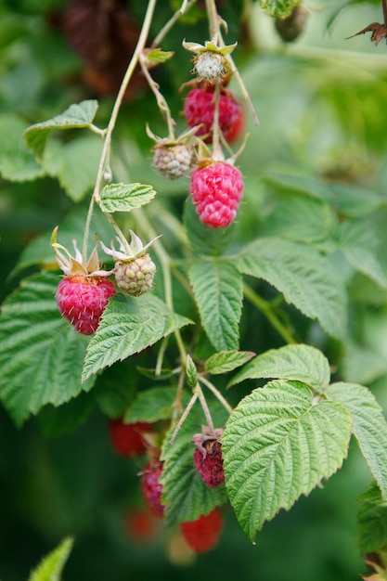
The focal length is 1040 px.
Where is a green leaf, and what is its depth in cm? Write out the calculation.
Pixel: (279, 449)
Edge pixels: (237, 516), (315, 401)
Size in pixels = √((315 − 237)² + (516 − 401)²) = 139 px
Physical size ≈ 4.4 cm
Depth = focal length × physical size ÷ size in pixels = 1040 × 4.4 ÷ 139 = 32.9 cm
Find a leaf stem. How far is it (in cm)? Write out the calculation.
Pixel: (268, 314)
Edge pixels: (243, 285), (293, 342)
Size in pixels = √((293 − 243)² + (342 − 285)²) = 76 px
Physical size ≈ 3.1 cm
Depth = focal length × physical size ÷ size in pixels = 1040 × 3.1 ÷ 76 = 42.4 cm
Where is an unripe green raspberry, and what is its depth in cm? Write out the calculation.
Pixel: (135, 275)
Edge pixels: (117, 285), (154, 264)
Size in pixels = √((154 − 117)² + (285 − 264)²) = 43 px
Physical size ≈ 1.3 cm
Depth = focal length × physical size ÷ size in pixels = 1040 × 1.3 ÷ 43 = 31.4 cm
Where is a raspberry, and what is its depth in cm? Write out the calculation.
Pixel: (216, 193)
Edge pixels: (216, 161), (217, 227)
Size in pixels = √((217 − 216)² + (227 − 161)²) = 66 px
Physical size ≈ 2.2 cm
Depth = focal length × physical size ÷ size in pixels = 1040 × 2.2 ÷ 66 = 34.7 cm
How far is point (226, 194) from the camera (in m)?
0.346
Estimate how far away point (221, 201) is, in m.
0.348
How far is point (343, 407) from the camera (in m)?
0.336
